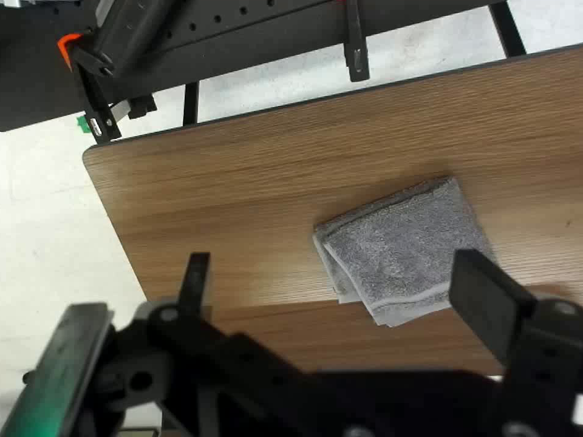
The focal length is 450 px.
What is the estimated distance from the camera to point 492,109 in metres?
0.485

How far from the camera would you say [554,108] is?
18.80 inches

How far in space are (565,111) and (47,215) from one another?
1669 mm

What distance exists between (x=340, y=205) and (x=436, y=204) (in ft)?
0.365

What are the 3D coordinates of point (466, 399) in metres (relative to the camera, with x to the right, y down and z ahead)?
(0.033, 0.035, 0.088)

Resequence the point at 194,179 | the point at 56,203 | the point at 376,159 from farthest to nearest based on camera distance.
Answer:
1. the point at 56,203
2. the point at 194,179
3. the point at 376,159

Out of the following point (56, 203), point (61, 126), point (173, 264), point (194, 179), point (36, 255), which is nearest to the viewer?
point (194, 179)

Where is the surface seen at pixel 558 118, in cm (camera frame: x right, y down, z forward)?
(27.5, -10.3, 48.2)

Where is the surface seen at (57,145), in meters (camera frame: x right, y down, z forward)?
(-0.801, -0.249, 1.476)

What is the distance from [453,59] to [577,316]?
1.265 metres

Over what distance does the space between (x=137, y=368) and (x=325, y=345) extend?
61.7 cm

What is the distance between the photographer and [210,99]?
1333mm

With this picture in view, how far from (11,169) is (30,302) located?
0.660 metres

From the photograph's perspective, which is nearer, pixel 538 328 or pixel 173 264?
pixel 538 328

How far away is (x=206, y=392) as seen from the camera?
0.095 meters

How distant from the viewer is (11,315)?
194.6cm

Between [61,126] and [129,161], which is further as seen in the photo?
[61,126]

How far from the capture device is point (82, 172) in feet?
4.984

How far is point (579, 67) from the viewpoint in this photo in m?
0.456

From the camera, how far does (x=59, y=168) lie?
1.519 meters

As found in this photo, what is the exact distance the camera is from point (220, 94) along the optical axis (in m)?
1.324

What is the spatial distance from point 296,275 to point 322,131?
21.5 cm

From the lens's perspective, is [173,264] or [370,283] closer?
[370,283]
